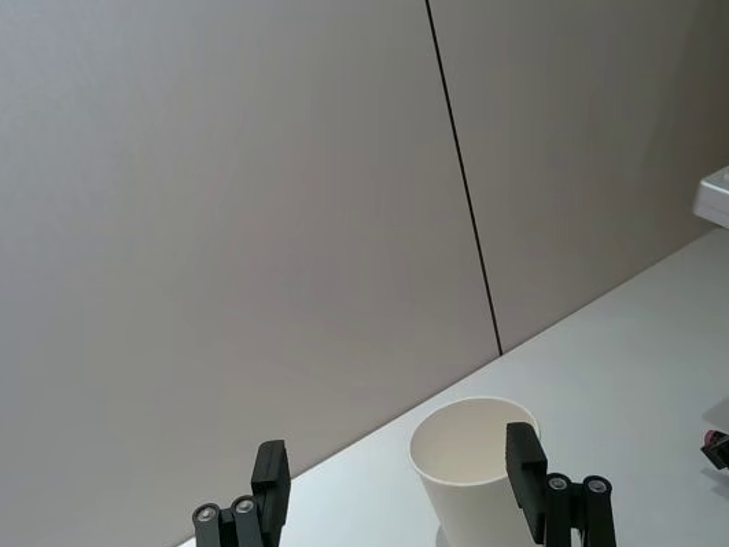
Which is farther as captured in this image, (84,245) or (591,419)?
(591,419)

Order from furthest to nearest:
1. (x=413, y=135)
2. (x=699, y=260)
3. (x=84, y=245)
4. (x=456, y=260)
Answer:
(x=699, y=260), (x=456, y=260), (x=413, y=135), (x=84, y=245)

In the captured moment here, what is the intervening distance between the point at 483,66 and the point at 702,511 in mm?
435

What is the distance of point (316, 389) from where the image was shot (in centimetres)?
53.4

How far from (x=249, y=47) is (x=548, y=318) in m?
0.46

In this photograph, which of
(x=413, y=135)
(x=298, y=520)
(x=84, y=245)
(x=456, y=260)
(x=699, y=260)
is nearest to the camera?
(x=84, y=245)

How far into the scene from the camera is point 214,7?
1.384ft

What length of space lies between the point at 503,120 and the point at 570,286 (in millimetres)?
233

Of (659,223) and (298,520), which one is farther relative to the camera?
(659,223)

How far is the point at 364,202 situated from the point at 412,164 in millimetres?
64

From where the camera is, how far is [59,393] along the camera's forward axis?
426 mm

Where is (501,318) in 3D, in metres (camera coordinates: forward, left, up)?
(0.630, -0.160, -0.052)

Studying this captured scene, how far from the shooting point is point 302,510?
0.49 m

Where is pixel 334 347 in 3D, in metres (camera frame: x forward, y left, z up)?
(0.534, 0.029, -0.072)

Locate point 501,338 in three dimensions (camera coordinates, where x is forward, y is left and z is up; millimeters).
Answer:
(635, -162, -77)

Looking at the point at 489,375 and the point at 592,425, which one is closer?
the point at 592,425

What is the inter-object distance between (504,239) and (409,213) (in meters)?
0.13

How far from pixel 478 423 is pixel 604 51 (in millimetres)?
481

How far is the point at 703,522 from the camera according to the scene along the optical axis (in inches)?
14.77

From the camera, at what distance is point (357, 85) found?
0.49 metres

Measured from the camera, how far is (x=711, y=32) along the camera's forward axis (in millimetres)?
703

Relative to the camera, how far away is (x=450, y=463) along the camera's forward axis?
380mm

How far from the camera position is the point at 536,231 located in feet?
2.07
